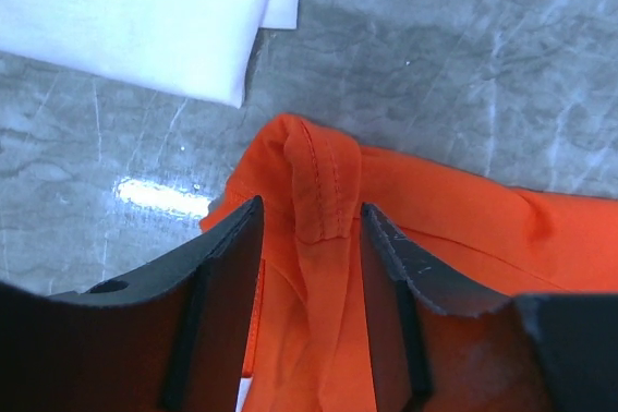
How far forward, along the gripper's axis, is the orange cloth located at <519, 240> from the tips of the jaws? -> It's 0.6 inches.
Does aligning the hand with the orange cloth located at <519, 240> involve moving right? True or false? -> True
